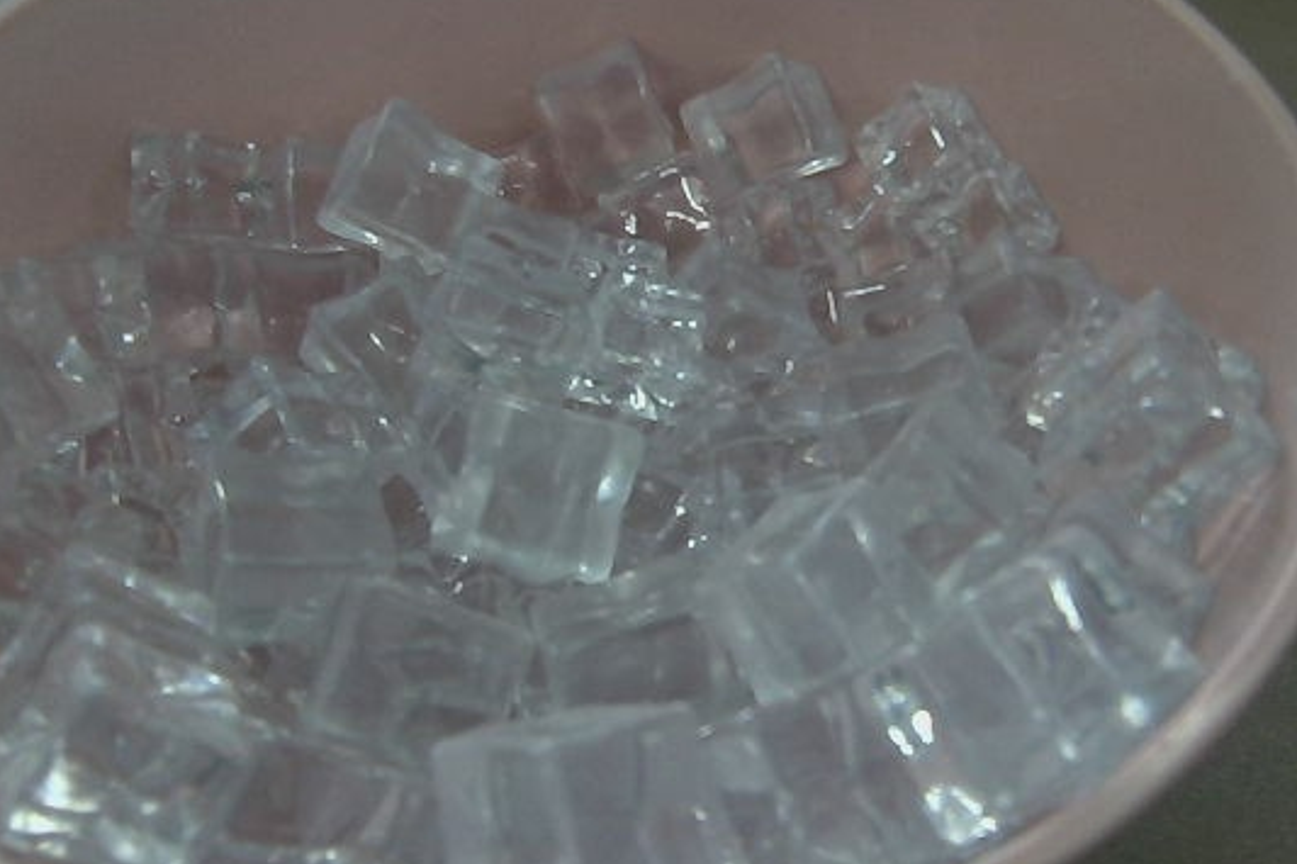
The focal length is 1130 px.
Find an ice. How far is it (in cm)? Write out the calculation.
Position in the image: (405, 188)
Endpoints: (343, 150), (462, 227)
Size in the image = sqrt((462 - 343)^2 + (227 - 150)^2) = 142 px
Physical size: about 2.5 cm
Depth = focal length * physical size / size in the image = 1130 * 2.5 / 142 = 19.9 cm
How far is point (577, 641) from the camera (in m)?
0.164
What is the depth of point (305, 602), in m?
0.160
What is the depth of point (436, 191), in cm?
20.6
